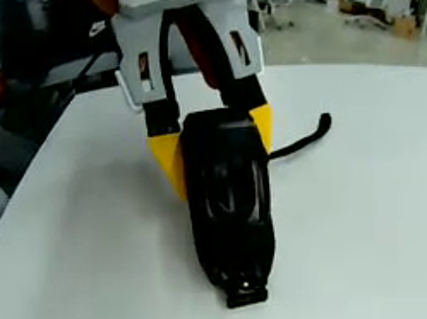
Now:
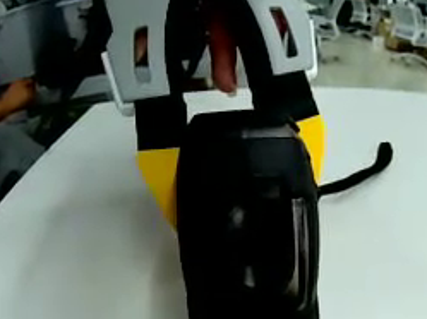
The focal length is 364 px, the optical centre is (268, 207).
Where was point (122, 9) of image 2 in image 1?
[129, 39]
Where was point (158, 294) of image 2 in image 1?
[164, 233]
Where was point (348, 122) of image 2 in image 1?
[297, 96]
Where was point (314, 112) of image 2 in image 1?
[264, 102]
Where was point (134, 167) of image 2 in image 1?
[125, 144]
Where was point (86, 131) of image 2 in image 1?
[75, 118]
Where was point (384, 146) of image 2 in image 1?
[325, 116]
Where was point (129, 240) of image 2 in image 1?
[134, 200]
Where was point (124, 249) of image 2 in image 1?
[131, 206]
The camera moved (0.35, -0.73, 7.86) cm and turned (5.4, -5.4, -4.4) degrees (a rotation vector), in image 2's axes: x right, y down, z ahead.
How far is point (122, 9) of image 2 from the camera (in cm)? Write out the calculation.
Same point in image 1: (129, 39)
Lens distortion: too large to triangulate
Depth ≈ 13.6 cm
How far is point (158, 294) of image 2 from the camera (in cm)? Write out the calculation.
Same point in image 1: (164, 233)
Lens distortion: too large to triangulate
Depth ≈ 17.8 cm
